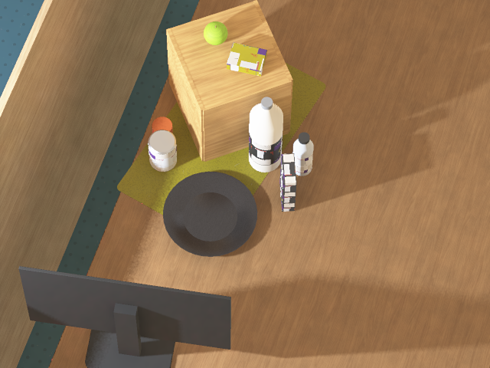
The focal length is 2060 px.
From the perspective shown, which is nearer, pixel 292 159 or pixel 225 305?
pixel 225 305

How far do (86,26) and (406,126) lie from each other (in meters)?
0.948

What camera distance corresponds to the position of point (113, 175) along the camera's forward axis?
6.509 metres

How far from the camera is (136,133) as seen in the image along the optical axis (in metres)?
6.579

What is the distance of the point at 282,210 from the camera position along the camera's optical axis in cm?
549.0

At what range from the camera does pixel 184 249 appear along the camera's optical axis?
5420mm

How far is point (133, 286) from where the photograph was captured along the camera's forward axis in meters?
4.965

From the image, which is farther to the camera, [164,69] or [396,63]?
[164,69]

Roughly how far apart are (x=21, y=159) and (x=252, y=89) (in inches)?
26.47

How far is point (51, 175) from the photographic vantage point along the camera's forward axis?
5920 mm

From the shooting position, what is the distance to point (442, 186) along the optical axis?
5534mm

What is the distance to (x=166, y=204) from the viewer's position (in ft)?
17.977

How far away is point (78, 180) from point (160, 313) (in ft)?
4.168

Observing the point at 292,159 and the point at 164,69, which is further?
the point at 164,69

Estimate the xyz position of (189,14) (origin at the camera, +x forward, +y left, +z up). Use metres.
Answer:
(6.776, 0.182, 0.555)

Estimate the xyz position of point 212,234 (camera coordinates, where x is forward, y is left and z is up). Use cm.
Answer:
(546.0, 8.6, -13.3)

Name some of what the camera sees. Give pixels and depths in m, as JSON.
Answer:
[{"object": "bottle", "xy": [303, 154], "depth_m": 5.436}, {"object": "plate", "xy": [210, 214], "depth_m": 5.486}]

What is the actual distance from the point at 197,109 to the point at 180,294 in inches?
23.83
